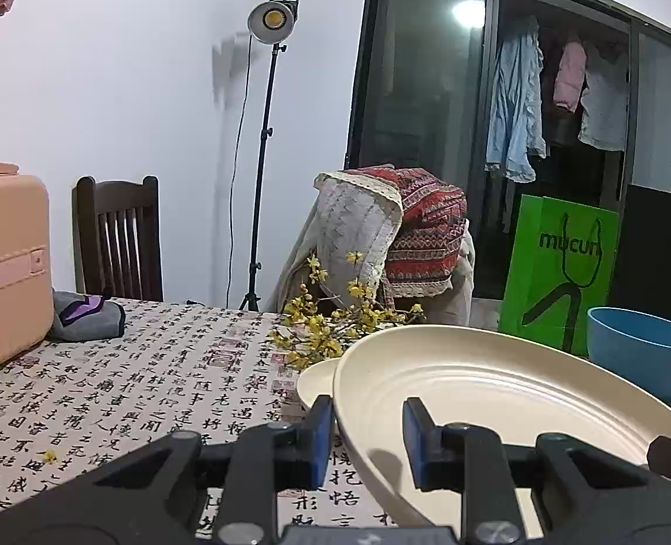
(1) what is distance of the point at (137, 198) to the camera
Solution: 45.7 in
(2) between the point at (589, 130) and the point at (601, 317) which is further from camera
Solution: the point at (589, 130)
(3) In this picture, how far from the camera is the point at (47, 100)?
Solution: 27.3 in
